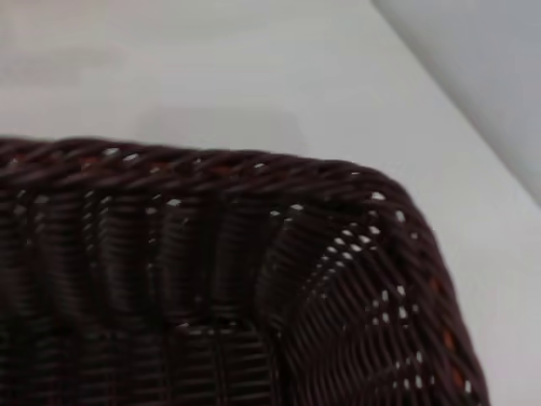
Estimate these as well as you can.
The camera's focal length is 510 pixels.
distance from camera to the surface at (x=478, y=138) (m)? Roughly is fine.
0.35 m.
How far is the surface at (x=386, y=157) from where the picture was taken (m)? Roughly is fine.
0.32 m.
Give the 3D distance separating the surface at (x=478, y=138) and the surface at (x=386, y=157). (Unit: m) Roughly is fine.
0.07 m.
distance from camera to the surface at (x=407, y=158) (m)? Roughly is fine.
0.32 m.
i need the depth for the surface at (x=446, y=222)
(Unit: m) Roughly is fine.
0.31 m.
Checking: how far is the surface at (x=467, y=189) from my camera right now (m)? Roughly is fine.
0.32 m.
